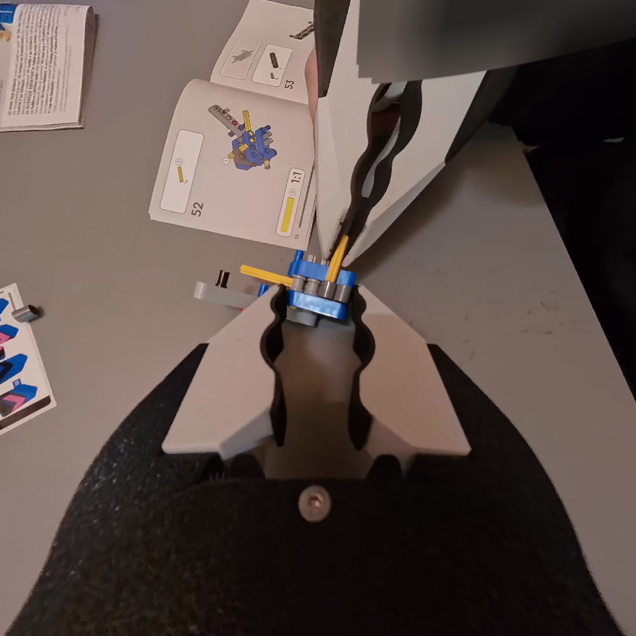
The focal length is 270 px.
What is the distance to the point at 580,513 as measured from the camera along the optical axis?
0.141 meters

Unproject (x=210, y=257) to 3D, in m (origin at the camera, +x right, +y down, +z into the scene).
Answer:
(-0.068, -0.038, 0.171)

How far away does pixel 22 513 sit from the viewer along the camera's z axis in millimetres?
123

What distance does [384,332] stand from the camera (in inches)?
3.95

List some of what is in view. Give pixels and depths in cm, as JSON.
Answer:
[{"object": "grey beam", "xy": [218, 295], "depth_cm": 13.3}, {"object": "open instruction booklet", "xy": [232, 162], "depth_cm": 18.0}, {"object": "blue lego assembly", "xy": [317, 293], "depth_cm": 13.3}, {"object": "grey table", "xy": [99, 239], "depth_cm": 16.8}, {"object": "folded leaflet", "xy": [40, 64], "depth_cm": 20.2}, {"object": "sticker sheet", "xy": [15, 361], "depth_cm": 14.2}]

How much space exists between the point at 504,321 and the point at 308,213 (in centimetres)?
14.4

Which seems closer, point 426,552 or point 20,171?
point 426,552

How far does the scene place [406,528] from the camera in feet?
0.154

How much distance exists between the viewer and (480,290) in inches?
7.03

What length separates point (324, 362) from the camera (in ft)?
0.512

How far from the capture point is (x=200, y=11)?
0.809ft

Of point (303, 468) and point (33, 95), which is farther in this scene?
point (33, 95)

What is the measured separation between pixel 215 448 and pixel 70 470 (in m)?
0.123

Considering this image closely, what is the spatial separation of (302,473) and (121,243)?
17.3cm

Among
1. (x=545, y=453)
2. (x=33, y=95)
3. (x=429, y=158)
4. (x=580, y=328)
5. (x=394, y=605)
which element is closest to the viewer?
(x=394, y=605)

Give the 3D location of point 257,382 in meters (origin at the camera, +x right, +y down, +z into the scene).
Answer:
(-0.018, 0.019, 0.080)

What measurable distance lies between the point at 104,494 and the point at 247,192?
0.566ft

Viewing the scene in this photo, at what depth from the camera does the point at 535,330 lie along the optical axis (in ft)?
0.565
